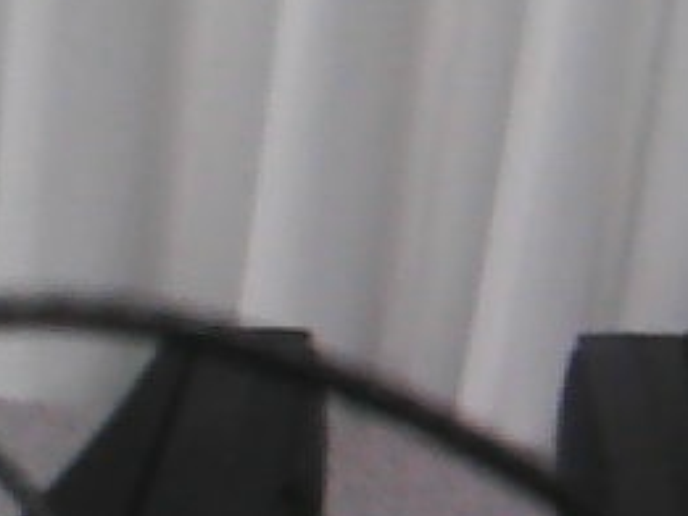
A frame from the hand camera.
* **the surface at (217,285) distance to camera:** 72.6 centimeters.
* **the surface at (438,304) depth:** 71.8 centimeters.
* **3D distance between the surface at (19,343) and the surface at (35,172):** 9.6 centimeters.
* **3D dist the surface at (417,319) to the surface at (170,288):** 14.0 centimeters.
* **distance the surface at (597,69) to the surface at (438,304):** 16.3 centimeters.
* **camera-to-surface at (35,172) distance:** 68.2 centimeters.
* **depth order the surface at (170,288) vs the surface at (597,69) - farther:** The surface at (170,288).
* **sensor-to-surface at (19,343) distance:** 71.6 centimeters.
